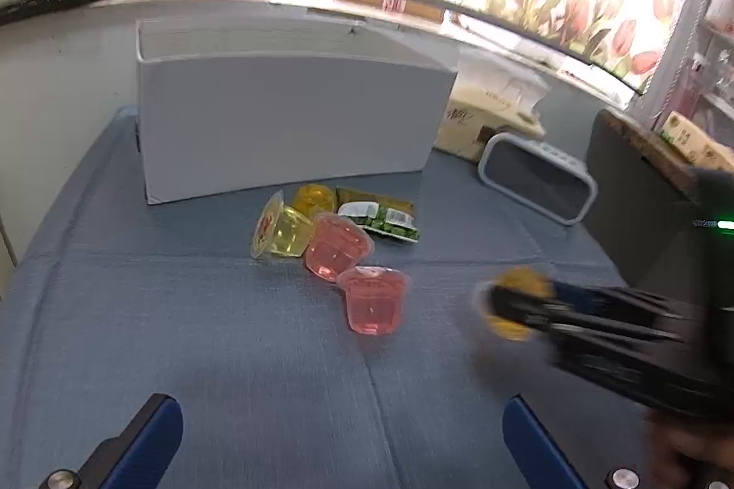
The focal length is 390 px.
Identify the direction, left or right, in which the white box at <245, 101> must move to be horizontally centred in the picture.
Right
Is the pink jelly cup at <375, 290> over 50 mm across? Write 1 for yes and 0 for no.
0
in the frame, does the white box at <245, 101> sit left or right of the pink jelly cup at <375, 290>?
Left
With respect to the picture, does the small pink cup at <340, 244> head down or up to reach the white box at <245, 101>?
Up
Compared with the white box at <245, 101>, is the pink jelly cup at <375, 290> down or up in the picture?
Down
